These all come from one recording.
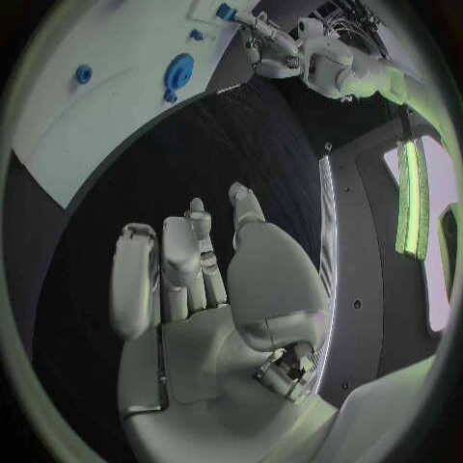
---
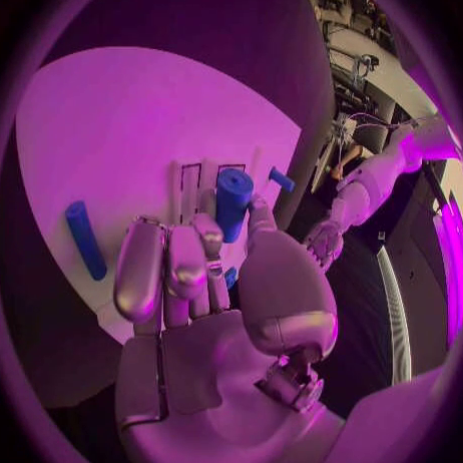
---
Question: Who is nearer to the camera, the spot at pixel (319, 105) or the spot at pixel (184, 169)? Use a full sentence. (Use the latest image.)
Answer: Between the spot at pixel (319, 105) and the spot at pixel (184, 169), the lens is nearest to the spot at pixel (184, 169).

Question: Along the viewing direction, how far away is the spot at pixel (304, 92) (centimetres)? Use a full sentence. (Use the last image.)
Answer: The estimated depth of the spot at pixel (304, 92) from the camera is 18.7 cm.

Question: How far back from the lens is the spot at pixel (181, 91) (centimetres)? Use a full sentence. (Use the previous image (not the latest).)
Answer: The photo places the spot at pixel (181, 91) at a depth of 20.3 cm.

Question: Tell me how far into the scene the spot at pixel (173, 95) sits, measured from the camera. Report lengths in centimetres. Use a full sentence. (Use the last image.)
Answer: The spot at pixel (173, 95) has a depth from the camera of 7.1 cm.

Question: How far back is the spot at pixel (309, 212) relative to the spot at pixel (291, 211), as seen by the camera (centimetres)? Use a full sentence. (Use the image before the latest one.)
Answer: The extra depth of the spot at pixel (309, 212) over the spot at pixel (291, 211) is 30.8 cm.

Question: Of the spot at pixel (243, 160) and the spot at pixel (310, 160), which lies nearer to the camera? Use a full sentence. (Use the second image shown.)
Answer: Weighing the spot at pixel (243, 160) against the spot at pixel (310, 160) for camera distance, the nearer is the spot at pixel (243, 160).

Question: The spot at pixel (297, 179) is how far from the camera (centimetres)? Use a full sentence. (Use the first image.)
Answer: The photo places the spot at pixel (297, 179) at a depth of 137.4 cm.

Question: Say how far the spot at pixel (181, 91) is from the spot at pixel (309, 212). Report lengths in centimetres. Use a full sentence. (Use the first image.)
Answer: The distance from the spot at pixel (181, 91) to the spot at pixel (309, 212) is 172.8 cm.

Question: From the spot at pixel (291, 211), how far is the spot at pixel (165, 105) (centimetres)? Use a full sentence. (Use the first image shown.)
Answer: The distance of the spot at pixel (291, 211) from the spot at pixel (165, 105) is about 124.5 cm.

